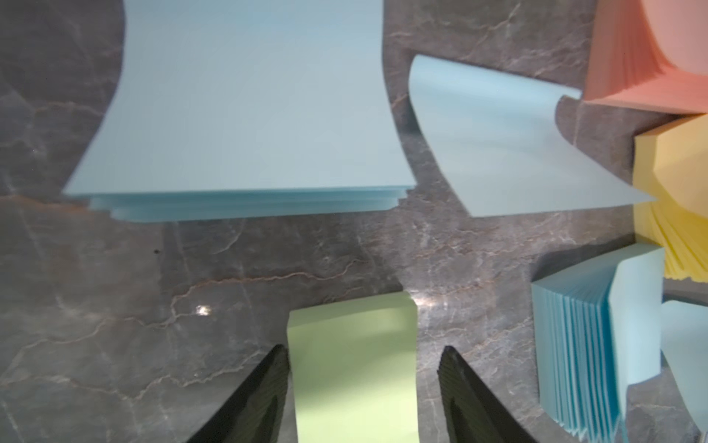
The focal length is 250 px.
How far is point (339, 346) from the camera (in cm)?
9.2
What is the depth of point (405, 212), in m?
0.106
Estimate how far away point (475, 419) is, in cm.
6.1
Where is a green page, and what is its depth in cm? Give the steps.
Position in the image: (350, 340)
Endpoints: (292, 369), (415, 367)
Size in pixels = √((415 − 292)² + (369 − 367)²) = 123 px
Physical size ≈ 4.9 cm
Depth = focal length × physical size ÷ size in pixels = 250 × 4.9 ÷ 123 = 10.0 cm
